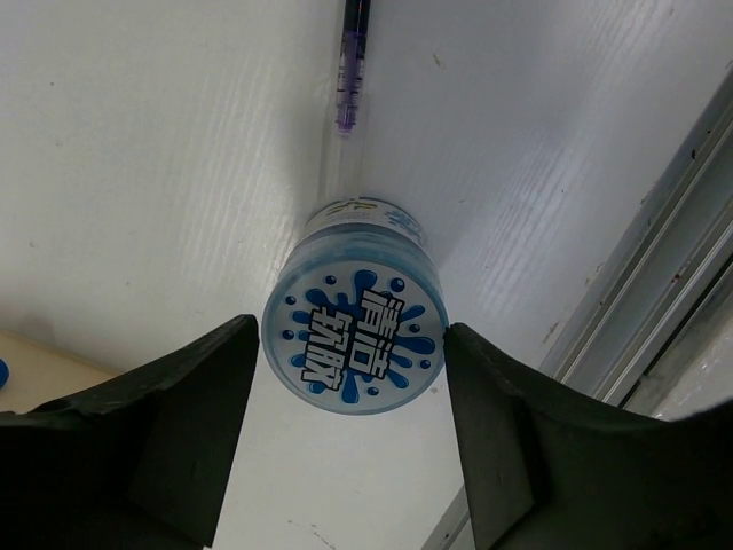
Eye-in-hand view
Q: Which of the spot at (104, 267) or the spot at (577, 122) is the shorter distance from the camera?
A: It's the spot at (577, 122).
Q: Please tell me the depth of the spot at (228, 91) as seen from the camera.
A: Looks like 18.6 cm.
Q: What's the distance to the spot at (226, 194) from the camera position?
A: It's about 20.4 cm away.
